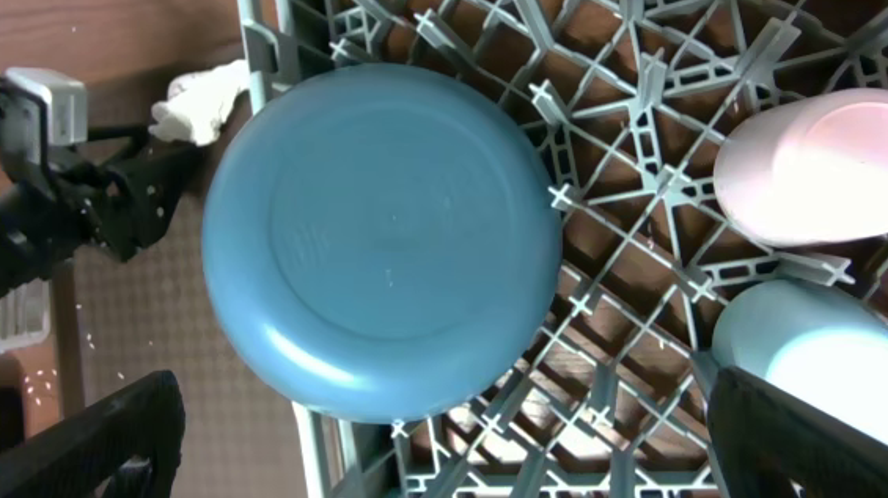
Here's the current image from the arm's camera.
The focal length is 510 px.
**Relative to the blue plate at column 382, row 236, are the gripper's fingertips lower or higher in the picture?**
Lower

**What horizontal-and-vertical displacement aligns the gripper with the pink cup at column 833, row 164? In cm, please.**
Right 14.8 centimeters / up 1.1 centimeters

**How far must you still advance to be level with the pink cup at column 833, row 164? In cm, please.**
~11.7 centimeters

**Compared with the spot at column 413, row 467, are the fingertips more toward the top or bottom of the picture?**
Top

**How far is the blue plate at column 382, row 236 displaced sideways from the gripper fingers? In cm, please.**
Left 3.3 centimeters

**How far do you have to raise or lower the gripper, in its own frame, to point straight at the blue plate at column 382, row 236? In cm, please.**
Down 3.7 centimeters

